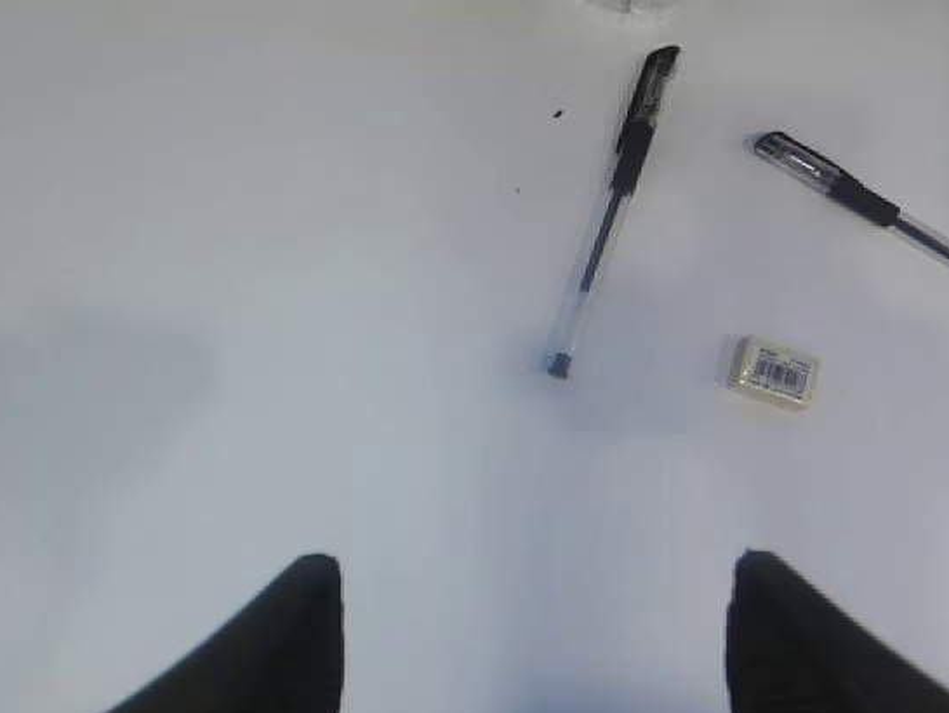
### lateral delta fingertips to the pen at (x=800, y=160)
116 mm right

### Estimate the distance between the camera and the pen at (x=800, y=160).
about 369 mm

